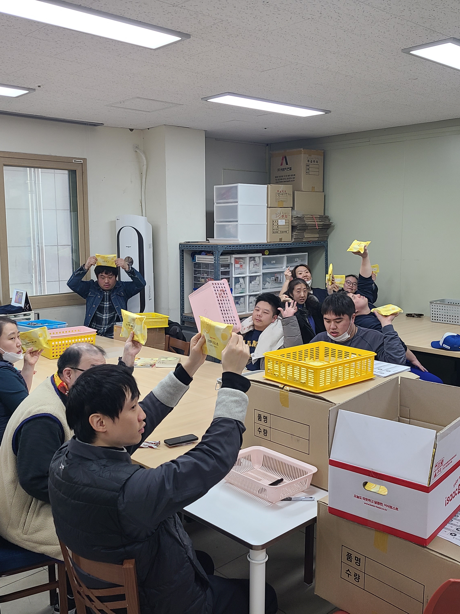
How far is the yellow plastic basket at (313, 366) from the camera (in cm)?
256.5
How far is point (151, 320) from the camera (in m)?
5.833
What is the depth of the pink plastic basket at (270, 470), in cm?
227.1
